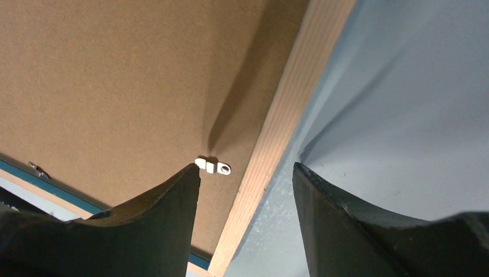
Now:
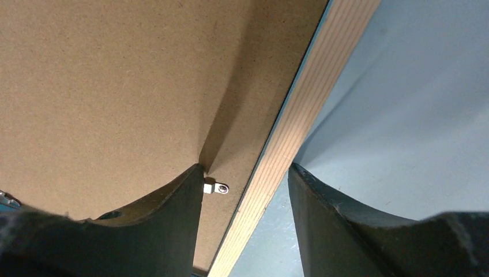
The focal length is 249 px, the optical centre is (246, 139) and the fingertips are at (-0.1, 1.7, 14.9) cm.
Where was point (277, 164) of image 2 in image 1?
[272, 152]
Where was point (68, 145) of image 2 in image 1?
[85, 122]
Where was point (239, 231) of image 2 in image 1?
[240, 213]
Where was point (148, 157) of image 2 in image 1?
[155, 134]
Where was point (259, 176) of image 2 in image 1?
[256, 162]
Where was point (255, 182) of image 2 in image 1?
[253, 166]
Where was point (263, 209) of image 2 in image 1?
[263, 190]
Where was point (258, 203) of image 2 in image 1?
[257, 183]
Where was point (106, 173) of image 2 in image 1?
[119, 149]
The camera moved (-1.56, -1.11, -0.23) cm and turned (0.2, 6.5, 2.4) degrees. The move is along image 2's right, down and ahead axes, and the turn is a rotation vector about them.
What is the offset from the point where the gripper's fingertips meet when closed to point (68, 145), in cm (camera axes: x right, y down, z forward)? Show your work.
Same point in image 1: (85, 122)
Lens distortion: small
With the camera's turn undone = (85, 122) rotated by (-0.2, -6.5, -2.4) degrees = (41, 129)
Disparity in x = 41 - 68 = -27 px
Pixels from centre = 41 - 246 = -205 px
Depth = (focal length * move right - pixels from centre * move ahead) / disparity = (249 * (-1.56) - (-205) * (-0.23)) / (-27) = (-388.44 - 47.15) / (-27) = -435.59 / (-27) = 16.1 cm
Right of the camera ≈ -11.7 cm
Down from the camera ≈ 0.4 cm
From the fingertips = (right, down, depth) - fingertips = (-11.7, 0.4, 16.1) - (-0.1, 1.7, 14.9) = (-11.6, -1.3, 1.2) cm
Between the fingers? no
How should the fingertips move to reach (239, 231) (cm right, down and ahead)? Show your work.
Same point in image 1: (240, 213)
Lens distortion: small
With the camera's turn undone = (240, 213) rotated by (-0.2, -6.5, -2.4) degrees = (215, 215)
Disparity in x = 215 - 239 = -24 px
Pixels from centre = 215 - 246 = -31 px
Depth = (focal length * move right - pixels from centre * move ahead) / disparity = (249 * (-1.56) - (-31) * (-0.23)) / (-24) = (-388.44 - 7.13) / (-24) = -395.57 / (-24) = 16.5 cm
Right of the camera = (x - centre x) * depth / focal length = (239 - 246) * 16.5 / 249 = -0.5 cm
Down from the camera = (y - centre y) * depth / focal length = (231 - 139) * 16.5 / 249 = 6.1 cm
From the fingertips = (right, down, depth) - fingertips = (-0.5, 6.1, 16.5) - (-0.1, 1.7, 14.9) = (-0.4, 4.4, 1.6) cm
Between the fingers? no
